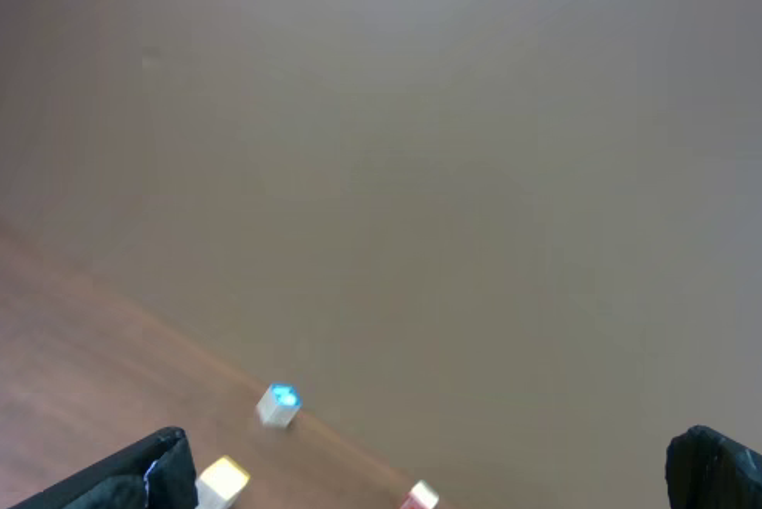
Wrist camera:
Q1. Identify whether the cream cube at (220, 483) is left or right of the gripper in the image. Answer in a sentence.
A1. For the cream cube at (220, 483), it's left.

Q2. Give me the range from the camera to the cream cube at (220, 483). Round it. Tell me briefly.
A2. About 40 centimeters.

Q3. Along the gripper frame's vertical axis, how far is the cream cube at (220, 483) from where the gripper points? Round it. Answer in a sentence.
A3. Move 25 centimeters down.

